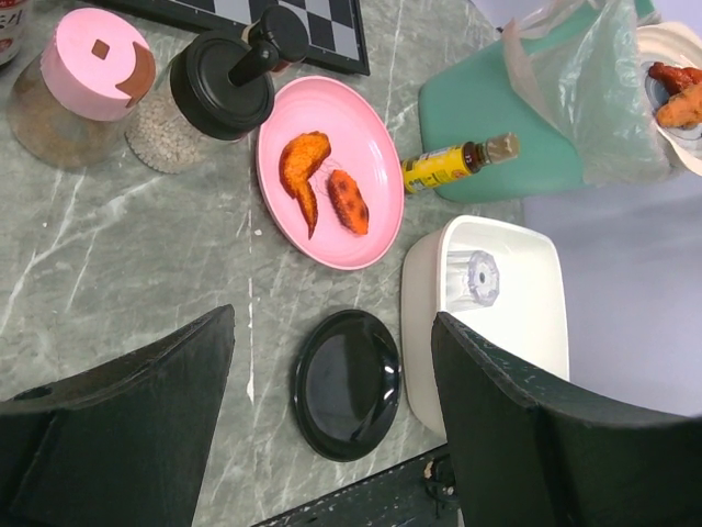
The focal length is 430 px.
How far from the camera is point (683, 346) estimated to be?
2.201ft

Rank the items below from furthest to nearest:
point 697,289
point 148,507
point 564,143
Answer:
1. point 697,289
2. point 564,143
3. point 148,507

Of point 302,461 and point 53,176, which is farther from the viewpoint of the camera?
point 302,461

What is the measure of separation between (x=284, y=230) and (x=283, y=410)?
166 millimetres

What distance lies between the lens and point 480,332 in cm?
64.3

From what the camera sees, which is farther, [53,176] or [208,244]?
[208,244]

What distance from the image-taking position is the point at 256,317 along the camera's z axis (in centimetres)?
38.5

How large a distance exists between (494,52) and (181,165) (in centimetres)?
38.6

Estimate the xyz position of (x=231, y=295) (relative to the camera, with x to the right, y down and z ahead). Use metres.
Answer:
(-0.101, 0.025, 0.371)

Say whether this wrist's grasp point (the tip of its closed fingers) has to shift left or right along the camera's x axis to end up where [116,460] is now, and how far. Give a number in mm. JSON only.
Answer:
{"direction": "left", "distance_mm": 35}

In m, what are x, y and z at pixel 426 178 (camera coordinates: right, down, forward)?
(0.091, -0.104, 0.508)

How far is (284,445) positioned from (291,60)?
12.79 inches

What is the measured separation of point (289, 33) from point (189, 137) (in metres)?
0.107

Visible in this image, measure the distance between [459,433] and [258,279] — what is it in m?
0.304

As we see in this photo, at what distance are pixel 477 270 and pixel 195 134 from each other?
33.9 cm

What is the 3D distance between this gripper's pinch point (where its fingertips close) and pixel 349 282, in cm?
32.2

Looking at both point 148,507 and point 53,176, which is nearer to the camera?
point 148,507

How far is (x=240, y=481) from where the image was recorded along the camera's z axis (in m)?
0.360

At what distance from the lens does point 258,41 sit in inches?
12.00

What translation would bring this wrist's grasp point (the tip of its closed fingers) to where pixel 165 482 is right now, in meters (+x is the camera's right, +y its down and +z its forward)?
(-0.035, 0.030, -0.055)

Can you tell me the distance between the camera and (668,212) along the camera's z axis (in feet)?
2.271

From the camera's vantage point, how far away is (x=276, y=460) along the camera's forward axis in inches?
15.20

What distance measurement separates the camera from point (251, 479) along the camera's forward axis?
367mm

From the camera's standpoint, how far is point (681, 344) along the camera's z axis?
67.2 cm

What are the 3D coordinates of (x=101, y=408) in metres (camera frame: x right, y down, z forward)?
(-0.041, 0.024, 0.070)

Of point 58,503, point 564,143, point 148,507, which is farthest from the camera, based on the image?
point 564,143

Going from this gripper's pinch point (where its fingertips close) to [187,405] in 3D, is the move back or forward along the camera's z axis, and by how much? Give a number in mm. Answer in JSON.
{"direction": "back", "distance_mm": 43}
